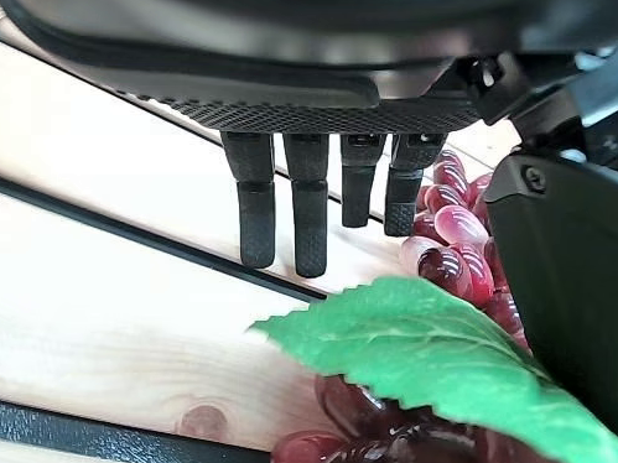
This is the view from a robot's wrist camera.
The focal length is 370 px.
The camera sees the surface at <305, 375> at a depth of 14.0 centimetres.
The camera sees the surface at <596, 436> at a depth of 6.3 centimetres.
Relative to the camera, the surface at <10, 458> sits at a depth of 9.8 centimetres.
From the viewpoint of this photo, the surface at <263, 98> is 6.3 centimetres away.
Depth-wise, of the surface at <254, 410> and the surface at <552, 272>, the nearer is the surface at <552, 272>.
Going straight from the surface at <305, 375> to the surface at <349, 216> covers 6.4 centimetres.
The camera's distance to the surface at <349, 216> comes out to 15.1 centimetres.
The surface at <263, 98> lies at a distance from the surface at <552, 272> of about 5.8 centimetres.
